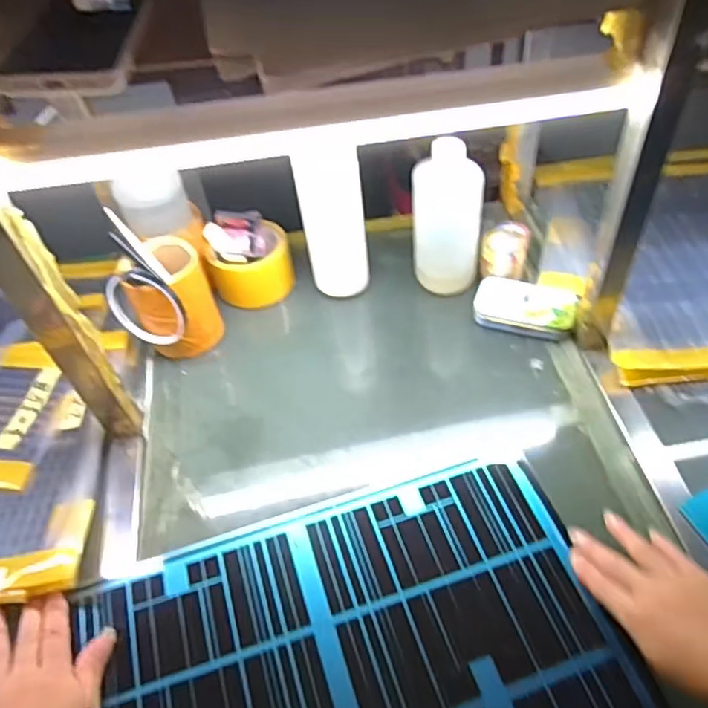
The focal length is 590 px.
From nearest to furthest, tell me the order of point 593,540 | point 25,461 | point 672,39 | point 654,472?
point 672,39
point 593,540
point 654,472
point 25,461

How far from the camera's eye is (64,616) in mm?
483

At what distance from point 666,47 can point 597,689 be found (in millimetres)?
471

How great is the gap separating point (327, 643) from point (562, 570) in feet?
0.675

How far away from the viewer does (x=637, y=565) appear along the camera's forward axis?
0.433m

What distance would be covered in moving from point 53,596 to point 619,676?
1.513 feet

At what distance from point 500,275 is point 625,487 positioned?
291 mm

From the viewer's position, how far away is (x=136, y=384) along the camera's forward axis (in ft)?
2.241

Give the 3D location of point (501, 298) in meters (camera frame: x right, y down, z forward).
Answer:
(0.169, -0.060, 0.673)

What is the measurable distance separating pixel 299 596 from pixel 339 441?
0.168 m

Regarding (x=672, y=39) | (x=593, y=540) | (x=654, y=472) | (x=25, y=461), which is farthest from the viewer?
(x=25, y=461)

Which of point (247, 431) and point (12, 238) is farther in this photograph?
point (247, 431)

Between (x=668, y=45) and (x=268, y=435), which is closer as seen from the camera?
(x=668, y=45)

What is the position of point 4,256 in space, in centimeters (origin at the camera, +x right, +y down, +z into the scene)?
(-24.8, -6.6, 46.0)

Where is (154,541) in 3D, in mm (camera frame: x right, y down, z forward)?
(-181, 174, 540)

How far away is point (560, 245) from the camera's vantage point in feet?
2.489

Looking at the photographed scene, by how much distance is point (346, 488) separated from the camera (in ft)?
1.819

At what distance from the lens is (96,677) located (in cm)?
44.1

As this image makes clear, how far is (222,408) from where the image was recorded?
646mm

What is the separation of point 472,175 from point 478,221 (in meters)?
0.053

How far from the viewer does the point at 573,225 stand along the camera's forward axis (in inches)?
30.06

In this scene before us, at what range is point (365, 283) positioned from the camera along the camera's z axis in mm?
741

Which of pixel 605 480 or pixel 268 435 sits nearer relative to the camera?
pixel 605 480
